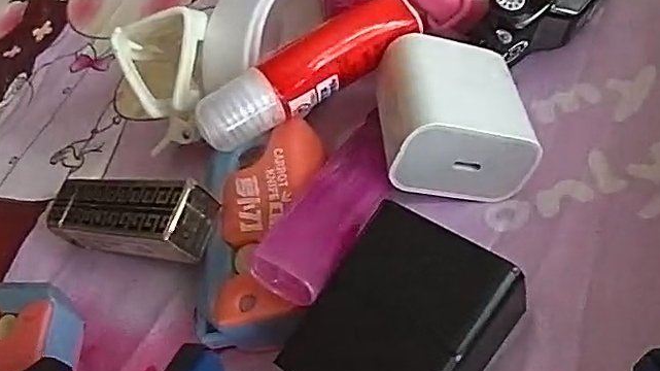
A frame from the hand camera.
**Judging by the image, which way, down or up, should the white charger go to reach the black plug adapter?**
down

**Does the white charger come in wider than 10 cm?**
no

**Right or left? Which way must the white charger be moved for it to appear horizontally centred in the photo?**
left

